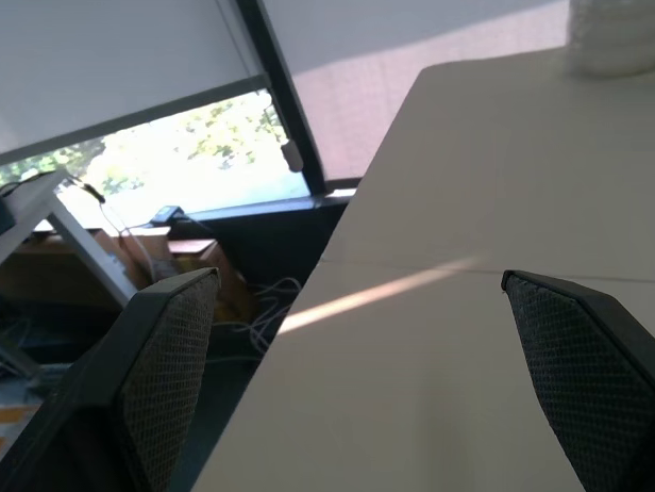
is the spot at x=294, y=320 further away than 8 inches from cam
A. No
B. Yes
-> B.
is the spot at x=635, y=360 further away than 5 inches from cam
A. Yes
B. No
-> B.
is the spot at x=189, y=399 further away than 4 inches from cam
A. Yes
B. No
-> B.
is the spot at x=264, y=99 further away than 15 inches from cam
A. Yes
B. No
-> A.
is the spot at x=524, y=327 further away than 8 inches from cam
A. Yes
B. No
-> B.
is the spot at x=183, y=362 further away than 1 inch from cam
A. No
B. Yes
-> B.
